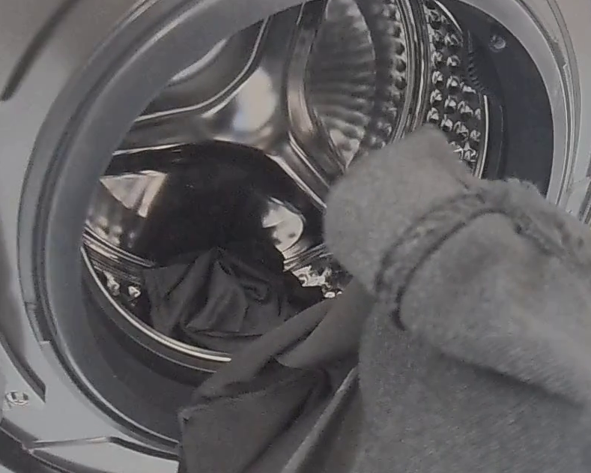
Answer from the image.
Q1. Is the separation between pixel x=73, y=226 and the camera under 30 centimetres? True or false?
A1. True

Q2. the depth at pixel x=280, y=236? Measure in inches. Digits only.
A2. 21.6

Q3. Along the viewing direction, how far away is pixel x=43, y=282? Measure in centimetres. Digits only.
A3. 13.7

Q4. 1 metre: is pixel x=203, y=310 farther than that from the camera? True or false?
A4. False

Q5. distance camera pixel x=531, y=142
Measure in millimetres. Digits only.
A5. 224

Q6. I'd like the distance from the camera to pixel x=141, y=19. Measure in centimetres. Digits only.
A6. 10.2

